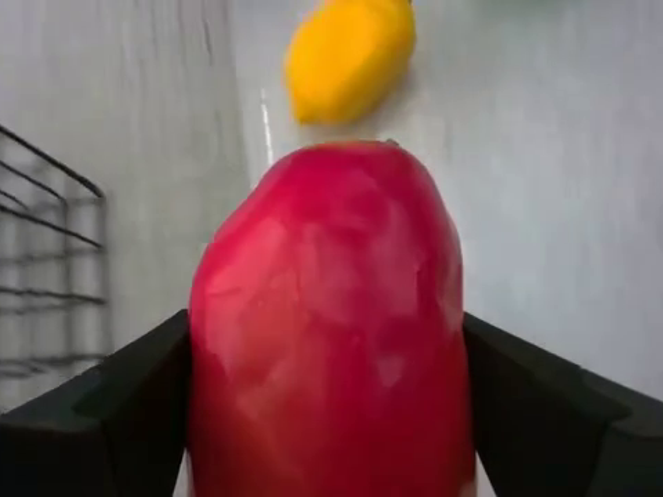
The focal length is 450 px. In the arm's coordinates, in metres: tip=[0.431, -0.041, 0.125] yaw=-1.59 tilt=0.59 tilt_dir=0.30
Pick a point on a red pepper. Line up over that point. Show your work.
Red pepper: at (330, 332)
Spot straight below the gripper: (325, 330)
Error right in the image ≈ 0.005 m
Error up in the image ≈ -0.001 m
Image right, in the arm's axes = (cos(yaw), sin(yaw)) = (cos(-1.59), sin(-1.59)) = (-0.019, -1.000)
Image up, in the arm's axes = (-sin(yaw), cos(yaw)) = (1.000, -0.019)
Move = error right × image right + error up × image up = 0.005 × (-0.019, -1.000) + (-0.001) × (1.000, -0.019) = (-0.001, -0.005) m
Goal = tip + move = (0.431, -0.041) + (-0.001, -0.005) = (0.430, -0.046) m
Distance to move = √((-0.001)² + (-0.005)²) = 0.005 m
Lined up already (within 0.02 m)? 0.005 < 0.02, so yes
